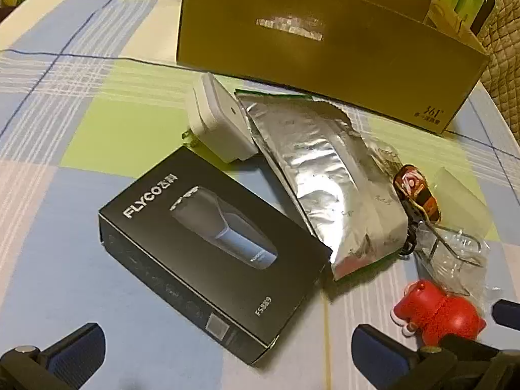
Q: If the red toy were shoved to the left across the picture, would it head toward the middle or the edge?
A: the middle
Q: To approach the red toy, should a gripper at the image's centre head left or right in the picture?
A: right
